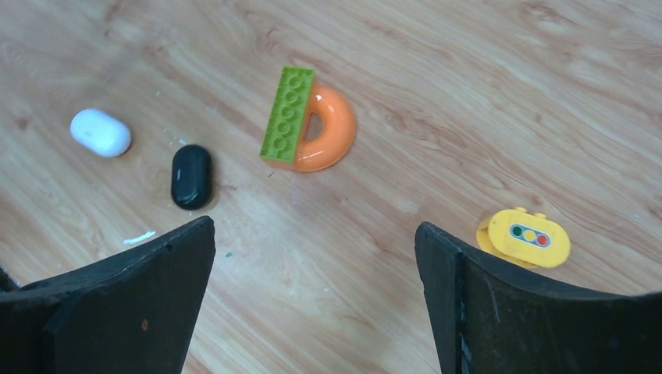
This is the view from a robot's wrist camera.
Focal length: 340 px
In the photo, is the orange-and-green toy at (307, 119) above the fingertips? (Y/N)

Y

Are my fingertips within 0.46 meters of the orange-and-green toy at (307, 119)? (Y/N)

Y

